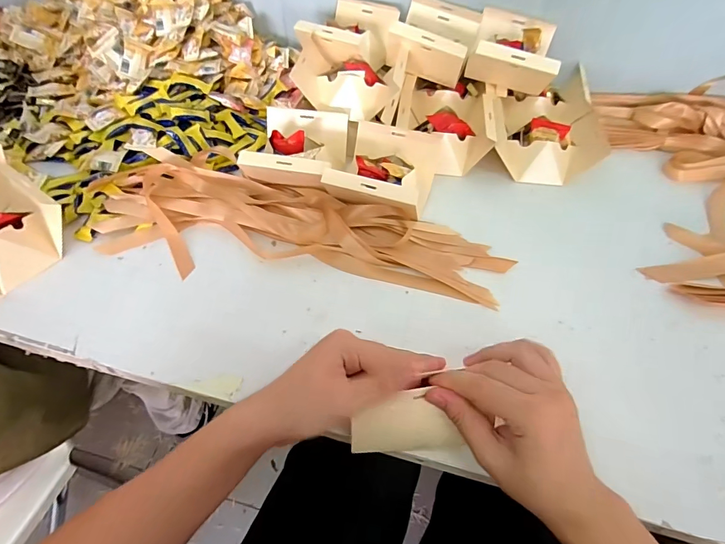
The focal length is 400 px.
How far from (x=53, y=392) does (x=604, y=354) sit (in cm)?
77.7

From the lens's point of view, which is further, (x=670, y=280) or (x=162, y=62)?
(x=162, y=62)

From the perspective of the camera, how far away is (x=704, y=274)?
1.638 ft

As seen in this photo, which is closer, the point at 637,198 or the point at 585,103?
the point at 637,198

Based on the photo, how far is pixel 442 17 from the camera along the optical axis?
0.693m

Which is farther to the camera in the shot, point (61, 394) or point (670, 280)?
point (61, 394)

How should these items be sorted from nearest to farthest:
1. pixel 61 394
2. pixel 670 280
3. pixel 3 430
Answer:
pixel 670 280
pixel 3 430
pixel 61 394

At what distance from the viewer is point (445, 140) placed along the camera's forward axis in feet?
1.952

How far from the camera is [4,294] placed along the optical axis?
46.9cm

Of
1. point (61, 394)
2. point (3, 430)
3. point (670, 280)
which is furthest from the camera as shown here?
point (61, 394)

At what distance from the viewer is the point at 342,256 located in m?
0.503

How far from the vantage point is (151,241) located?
0.523 meters

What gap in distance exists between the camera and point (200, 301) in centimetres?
47.3

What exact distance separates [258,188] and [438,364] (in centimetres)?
35.8

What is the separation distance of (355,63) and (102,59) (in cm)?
44.9

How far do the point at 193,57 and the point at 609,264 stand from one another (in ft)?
2.362

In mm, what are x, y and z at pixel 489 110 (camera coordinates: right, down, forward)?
(195, -249, 615)

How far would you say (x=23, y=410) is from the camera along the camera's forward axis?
57.7 cm

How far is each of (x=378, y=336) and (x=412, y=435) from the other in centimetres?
12.0

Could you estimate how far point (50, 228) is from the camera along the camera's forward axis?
0.488 m

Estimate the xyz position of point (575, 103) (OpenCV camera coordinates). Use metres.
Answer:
(0.361, -0.284, 0.676)

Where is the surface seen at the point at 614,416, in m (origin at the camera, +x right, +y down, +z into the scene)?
(0.252, 0.145, 0.399)

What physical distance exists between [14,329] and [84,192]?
0.206 m
